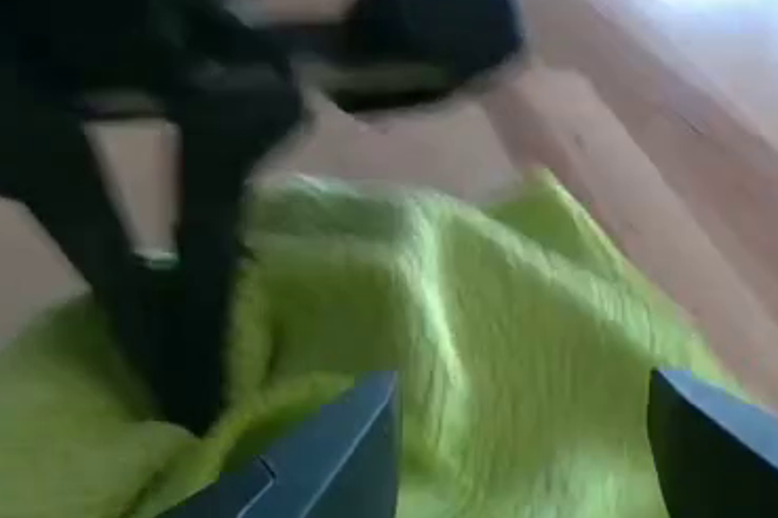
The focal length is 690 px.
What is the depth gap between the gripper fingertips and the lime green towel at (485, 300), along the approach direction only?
0.058 meters from the fingertips.
